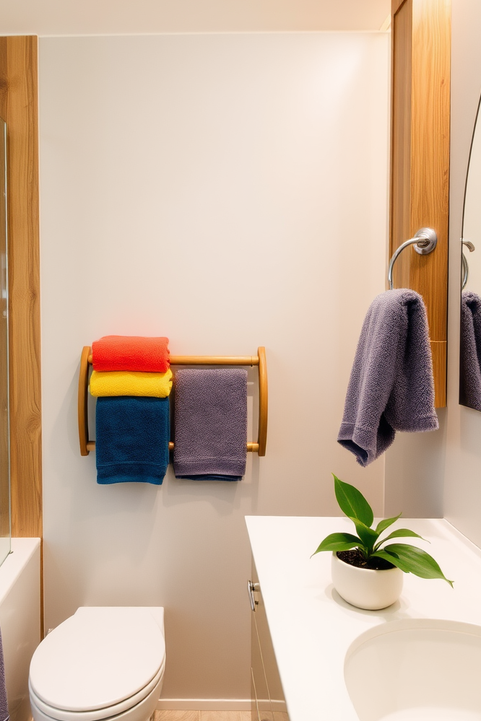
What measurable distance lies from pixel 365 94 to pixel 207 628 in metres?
1.90

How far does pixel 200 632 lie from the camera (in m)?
2.10

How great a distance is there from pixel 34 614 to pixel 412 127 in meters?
1.91

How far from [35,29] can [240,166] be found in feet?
2.64

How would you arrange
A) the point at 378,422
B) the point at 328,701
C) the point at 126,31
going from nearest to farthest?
the point at 328,701
the point at 378,422
the point at 126,31

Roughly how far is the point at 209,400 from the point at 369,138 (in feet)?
3.37

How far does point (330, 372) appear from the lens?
2087 millimetres

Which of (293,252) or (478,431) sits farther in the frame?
(293,252)

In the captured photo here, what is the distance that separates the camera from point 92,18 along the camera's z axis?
1.87 metres

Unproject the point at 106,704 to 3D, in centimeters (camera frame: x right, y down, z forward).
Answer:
(-33, 86, 147)

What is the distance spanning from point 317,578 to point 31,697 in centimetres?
85

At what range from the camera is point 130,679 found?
156cm

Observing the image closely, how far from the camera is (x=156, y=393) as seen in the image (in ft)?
6.18

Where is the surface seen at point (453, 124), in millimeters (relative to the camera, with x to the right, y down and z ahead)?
(530, -590, 1538)

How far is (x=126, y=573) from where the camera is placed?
6.80 feet

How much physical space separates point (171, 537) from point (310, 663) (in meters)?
1.16

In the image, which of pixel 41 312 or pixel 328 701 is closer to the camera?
pixel 328 701

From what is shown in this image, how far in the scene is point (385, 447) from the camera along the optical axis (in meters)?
1.47

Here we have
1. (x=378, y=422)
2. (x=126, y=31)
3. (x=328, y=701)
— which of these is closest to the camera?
(x=328, y=701)

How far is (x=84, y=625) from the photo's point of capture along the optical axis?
181 cm

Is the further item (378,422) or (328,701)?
(378,422)

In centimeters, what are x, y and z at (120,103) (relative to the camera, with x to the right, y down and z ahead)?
(-40, -86, 198)

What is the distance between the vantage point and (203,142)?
2005 mm
